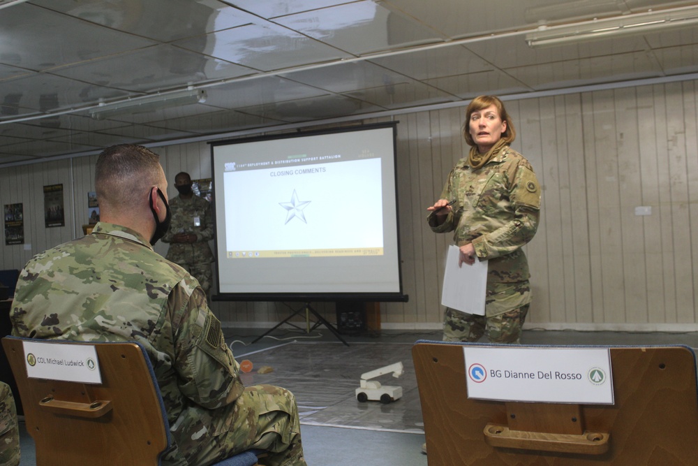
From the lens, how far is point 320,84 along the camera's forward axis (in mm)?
5250

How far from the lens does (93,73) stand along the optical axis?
451cm

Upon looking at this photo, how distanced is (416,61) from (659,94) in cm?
239

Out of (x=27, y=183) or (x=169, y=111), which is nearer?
(x=169, y=111)

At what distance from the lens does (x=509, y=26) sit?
155 inches

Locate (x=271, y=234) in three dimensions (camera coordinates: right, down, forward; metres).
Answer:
(-0.76, 0.01, 6.11)

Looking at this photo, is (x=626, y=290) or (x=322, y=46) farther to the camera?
(x=626, y=290)

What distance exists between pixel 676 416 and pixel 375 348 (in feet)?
15.3

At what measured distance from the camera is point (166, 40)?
152 inches

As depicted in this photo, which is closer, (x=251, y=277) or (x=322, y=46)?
(x=322, y=46)

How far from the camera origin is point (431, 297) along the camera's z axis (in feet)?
20.9

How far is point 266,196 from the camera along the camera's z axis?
6.12m

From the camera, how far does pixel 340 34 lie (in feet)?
13.0

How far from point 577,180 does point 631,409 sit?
17.2ft

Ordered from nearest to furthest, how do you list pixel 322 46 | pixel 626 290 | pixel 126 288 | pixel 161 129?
pixel 126 288
pixel 322 46
pixel 626 290
pixel 161 129

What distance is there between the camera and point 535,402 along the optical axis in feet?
3.11

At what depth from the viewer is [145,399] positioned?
1281 mm

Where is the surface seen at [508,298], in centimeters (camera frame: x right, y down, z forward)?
(63, 26, 249)

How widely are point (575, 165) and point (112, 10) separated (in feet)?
13.8

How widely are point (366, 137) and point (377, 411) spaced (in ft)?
9.81

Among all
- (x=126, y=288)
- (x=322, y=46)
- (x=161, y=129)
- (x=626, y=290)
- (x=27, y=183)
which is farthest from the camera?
(x=27, y=183)

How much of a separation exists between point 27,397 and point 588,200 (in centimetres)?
525

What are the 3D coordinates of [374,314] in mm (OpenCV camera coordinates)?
(261, 836, 6402)
